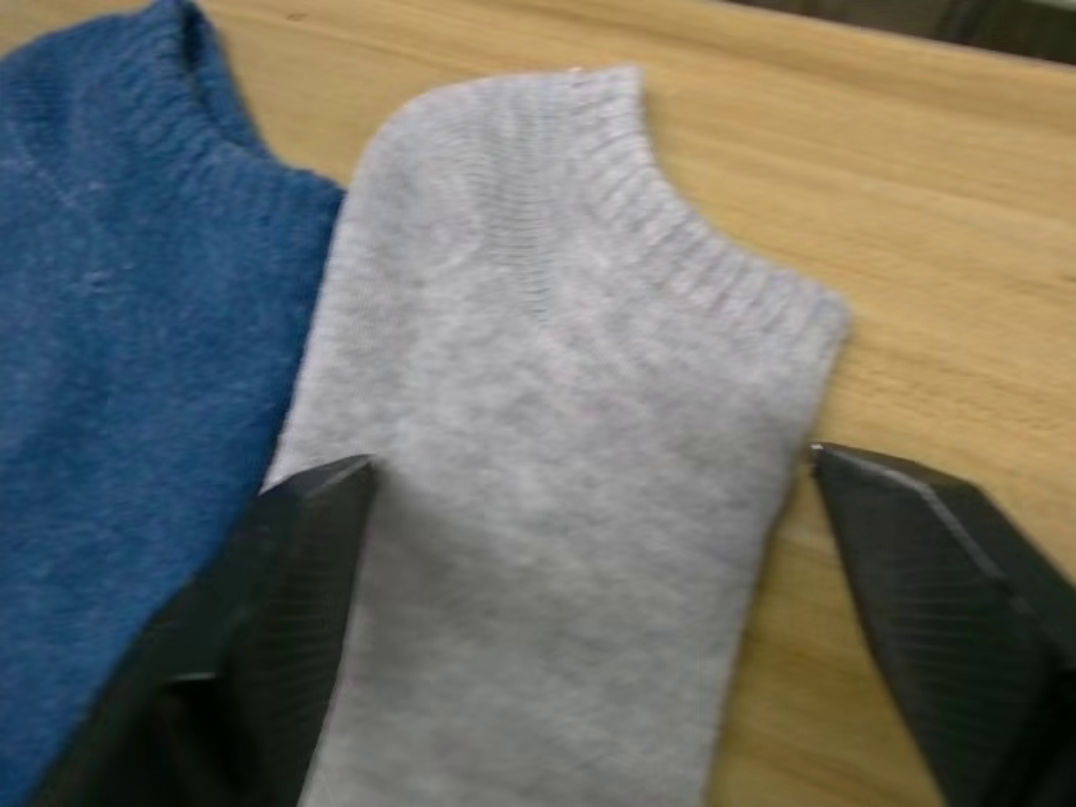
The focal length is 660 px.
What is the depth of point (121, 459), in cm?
11.2
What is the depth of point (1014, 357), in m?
0.102
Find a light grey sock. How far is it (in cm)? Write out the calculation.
Pixel: (580, 382)
Endpoints: (297, 391), (774, 517)
Apparent size = √((774 − 297)² + (517 − 391)²) = 493 px
Physical size ≈ 7.7 cm
Depth = focal length × physical size ÷ apparent size = 660 × 7.7 ÷ 493 = 10.3 cm
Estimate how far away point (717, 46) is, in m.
0.123
